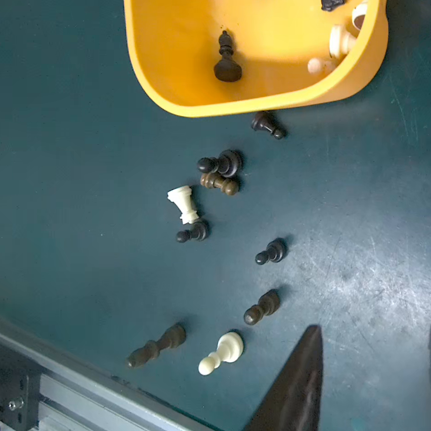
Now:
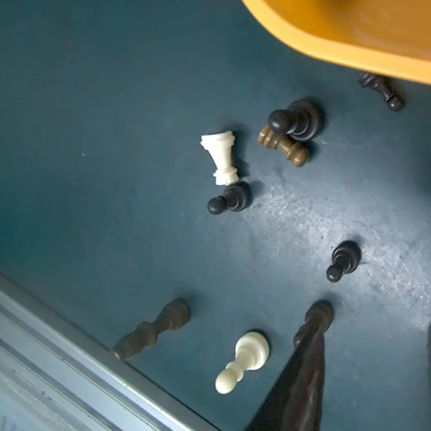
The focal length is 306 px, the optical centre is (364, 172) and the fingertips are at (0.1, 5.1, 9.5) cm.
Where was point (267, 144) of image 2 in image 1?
[208, 185]
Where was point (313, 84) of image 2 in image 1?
[231, 139]
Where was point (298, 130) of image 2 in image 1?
[222, 169]
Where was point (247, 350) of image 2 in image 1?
[225, 345]
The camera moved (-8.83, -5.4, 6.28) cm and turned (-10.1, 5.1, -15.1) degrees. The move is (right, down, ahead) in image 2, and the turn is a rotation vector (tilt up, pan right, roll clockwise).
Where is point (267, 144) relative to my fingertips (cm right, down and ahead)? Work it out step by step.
In image 1: (208, 185)
Lens distortion: small
Corrected for the turn = (208, 185) rotated by (10.1, -5.1, 15.1) degrees = (178, 83)
Disparity in x = 178 − 267 = -89 px
Pixels from centre = 178 − 364 = -186 px
Depth = (focal length × move right − pixels from centre × move ahead) ÷ disparity = (306 × (-8.83) − (-186) × 6.28) ÷ (-89) = (-2701.98 − (-1168.08)) ÷ (-89) = -1533.9 ÷ (-89) = 17.2 cm
Right of the camera = (x − centre x) × depth ÷ focal length = (267 − 364) × 17.2 ÷ 306 = -5.5 cm
Down from the camera = (y − centre y) × depth ÷ focal length = (144 − 172) × 17.2 ÷ 306 = -1.6 cm
From the fingertips = (right, down, depth) − fingertips = (-5.5, -1.6, 17.2) − (0.1, 5.1, 9.5) = (-5.6, -6.7, 7.7) cm
If I closed now, would that point be between the fingertips? no
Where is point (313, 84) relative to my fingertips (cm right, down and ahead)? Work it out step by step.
In image 1: (231, 139)
Lens distortion: small
Corrected for the turn = (231, 139) rotated by (10.1, -5.1, 15.1) degrees = (212, 40)
Disparity in x = 212 − 313 = -101 px
Pixels from centre = 212 − 364 = -152 px
Depth = (focal length × move right − pixels from centre × move ahead) ÷ disparity = (306 × (-8.83) − (-152) × 6.28) ÷ (-101) = (-2701.98 − (-954.56)) ÷ (-101) = -1747.42 ÷ (-101) = 17.3 cm
Right of the camera ≈ -2.9 cm
Down from the camera ≈ -4.6 cm
From the fingertips = (right, down, depth) − fingertips = (-2.9, -4.6, 17.3) − (0.1, 5.1, 9.5) = (-3.0, -9.7, 7.8) cm
If I closed now, would that point be between the fingertips? no
